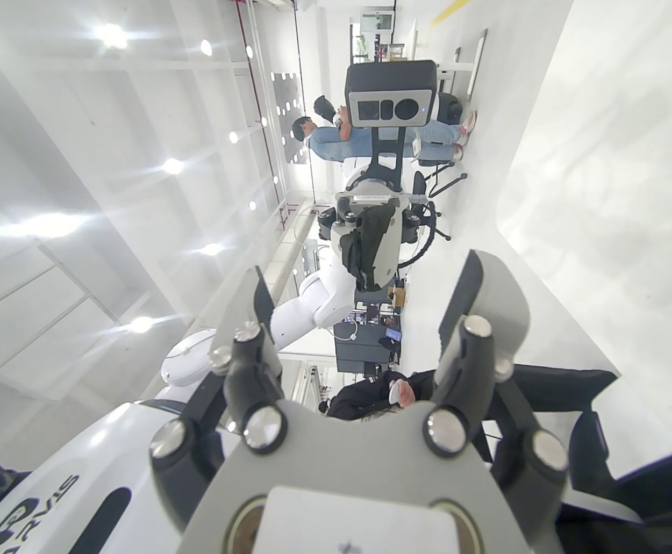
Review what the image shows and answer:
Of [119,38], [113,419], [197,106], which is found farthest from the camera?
[197,106]

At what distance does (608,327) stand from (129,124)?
198.41 inches

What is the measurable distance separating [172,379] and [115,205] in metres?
4.145

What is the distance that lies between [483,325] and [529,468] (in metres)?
0.036

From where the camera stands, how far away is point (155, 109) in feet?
12.369

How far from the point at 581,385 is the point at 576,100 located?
656 millimetres

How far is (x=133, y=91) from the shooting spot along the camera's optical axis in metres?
3.479

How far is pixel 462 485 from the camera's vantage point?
0.170ft

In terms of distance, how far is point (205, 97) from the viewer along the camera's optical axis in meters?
4.495

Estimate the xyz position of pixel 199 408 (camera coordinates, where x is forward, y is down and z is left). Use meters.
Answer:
(0.082, 0.040, 0.041)

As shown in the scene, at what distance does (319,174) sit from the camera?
682.2 cm

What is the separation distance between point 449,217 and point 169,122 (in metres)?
4.605

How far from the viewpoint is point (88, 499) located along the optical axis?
0.291m

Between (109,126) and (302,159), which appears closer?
(109,126)

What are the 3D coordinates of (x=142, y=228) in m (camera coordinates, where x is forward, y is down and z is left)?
(3.780, -0.748, 2.833)

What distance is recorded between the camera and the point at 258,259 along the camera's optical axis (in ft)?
20.582

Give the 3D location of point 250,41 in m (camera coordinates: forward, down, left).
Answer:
(5.295, -5.427, 1.944)

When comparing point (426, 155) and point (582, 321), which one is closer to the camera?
point (582, 321)

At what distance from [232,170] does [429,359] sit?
17.501ft

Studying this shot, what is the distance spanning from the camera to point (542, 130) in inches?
10.65

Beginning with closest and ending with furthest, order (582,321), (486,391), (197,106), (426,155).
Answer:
1. (486,391)
2. (582,321)
3. (426,155)
4. (197,106)

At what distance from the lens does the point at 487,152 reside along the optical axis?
1637 mm

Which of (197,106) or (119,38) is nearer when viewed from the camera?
(119,38)
